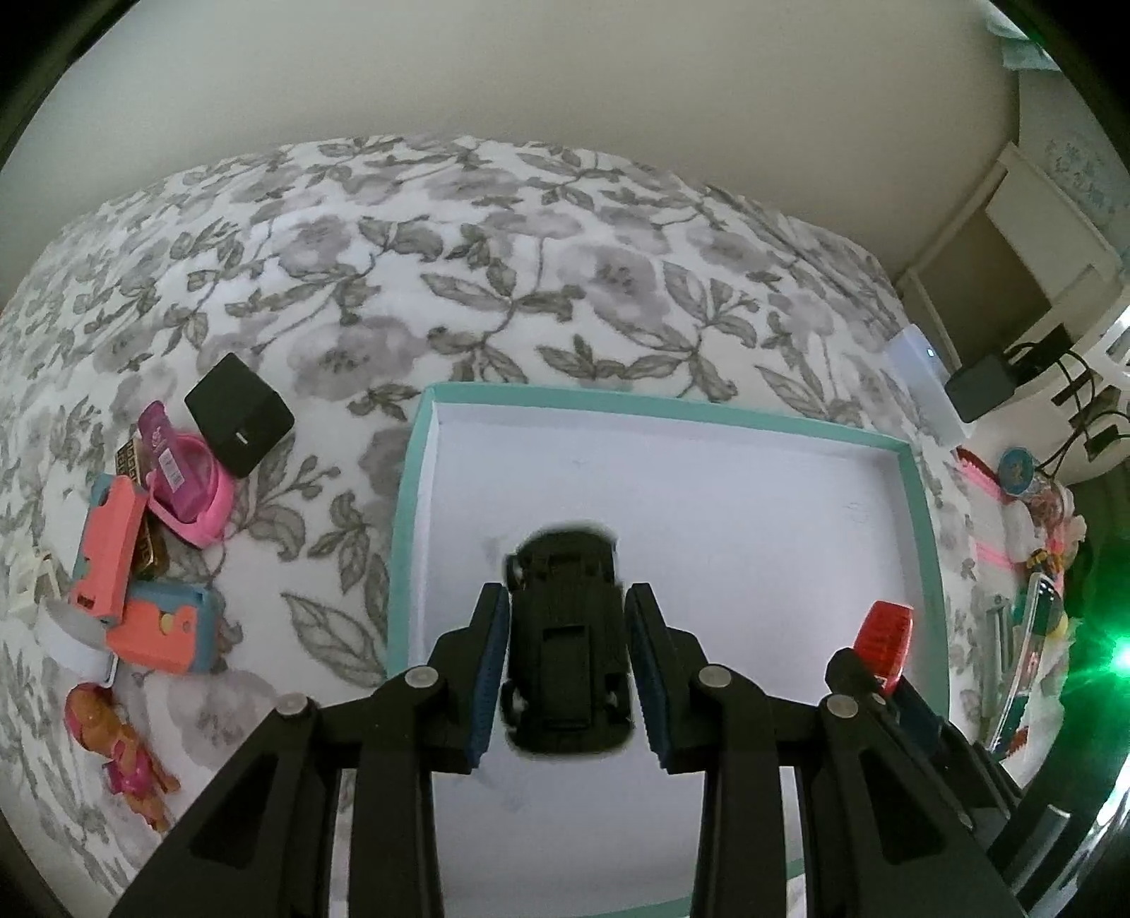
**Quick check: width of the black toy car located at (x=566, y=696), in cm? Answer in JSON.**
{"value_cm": 2.9}

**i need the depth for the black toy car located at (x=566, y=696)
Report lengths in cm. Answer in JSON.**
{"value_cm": 9.5}

